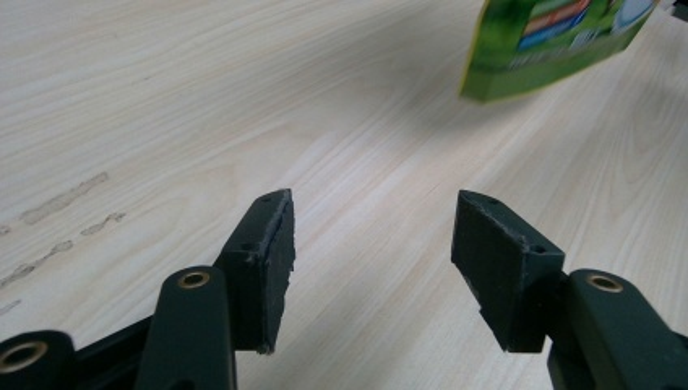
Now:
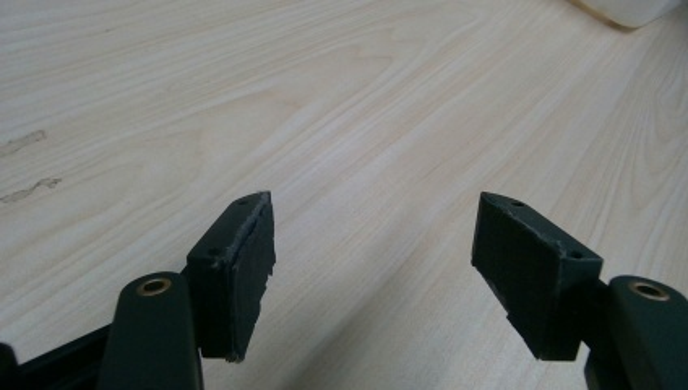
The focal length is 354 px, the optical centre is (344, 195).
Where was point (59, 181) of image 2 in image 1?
[123, 215]
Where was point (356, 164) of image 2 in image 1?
[366, 188]
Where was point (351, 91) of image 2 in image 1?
[358, 121]
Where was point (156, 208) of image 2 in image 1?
[203, 235]
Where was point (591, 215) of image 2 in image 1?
[573, 223]
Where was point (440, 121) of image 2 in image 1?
[438, 144]
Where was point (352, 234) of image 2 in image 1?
[366, 250]
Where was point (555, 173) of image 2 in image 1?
[541, 186]
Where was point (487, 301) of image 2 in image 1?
hidden
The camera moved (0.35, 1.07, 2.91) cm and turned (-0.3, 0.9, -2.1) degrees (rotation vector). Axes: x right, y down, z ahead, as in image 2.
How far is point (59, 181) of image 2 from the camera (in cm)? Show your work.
Match in image 1: (123, 215)
Lens distortion: small
Corrected for the turn = (123, 215) rotated by (0.3, -0.9, 2.1) degrees = (115, 205)
Disparity in x = 115 - 59 = 56 px
Pixels from centre = 115 - 344 = -229 px
Depth = (focal length * move right - pixels from centre * move ahead) / disparity = (354 * 0.35 - (-229) * 2.91) / 56 = (123.9 - (-666.39)) / 56 = 790.29 / 56 = 14.1 cm
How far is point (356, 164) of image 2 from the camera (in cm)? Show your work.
Match in image 1: (366, 188)
Lens distortion: small
Corrected for the turn = (366, 188) rotated by (0.3, -0.9, 2.1) degrees = (361, 187)
Disparity in y = 187 - 164 = 23 px
Pixels from centre = 187 - 195 = -8 px
Depth = (focal length * move down - pixels from centre * move ahead) / disparity = (354 * 1.07 - (-8) * 2.91) / 23 = (378.78 - (-23.28)) / 23 = 402.06 / 23 = 17.5 cm
